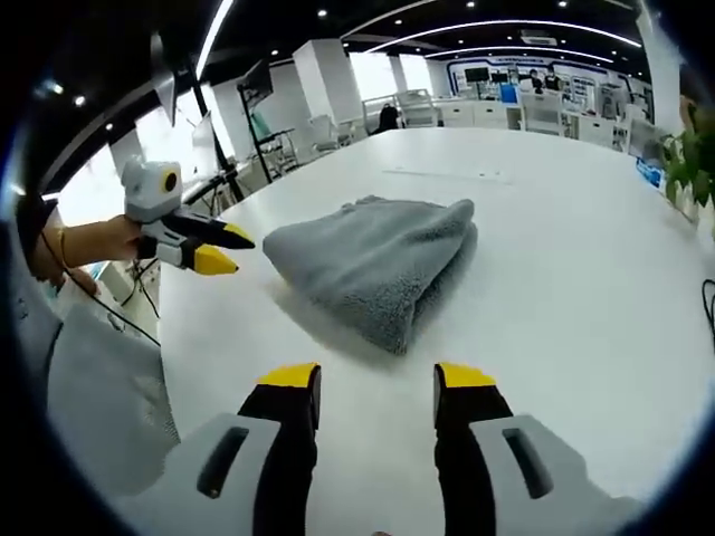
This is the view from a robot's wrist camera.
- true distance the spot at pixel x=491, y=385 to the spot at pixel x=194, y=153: 122.9 cm.
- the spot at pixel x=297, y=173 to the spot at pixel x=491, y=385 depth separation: 70.4 cm.
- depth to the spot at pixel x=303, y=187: 60.8 cm.
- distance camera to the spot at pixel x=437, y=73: 505.6 cm.
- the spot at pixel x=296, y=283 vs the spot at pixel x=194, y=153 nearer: The spot at pixel x=296, y=283.
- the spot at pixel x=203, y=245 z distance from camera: 21.0 cm.
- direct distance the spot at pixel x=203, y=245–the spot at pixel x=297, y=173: 64.7 cm.
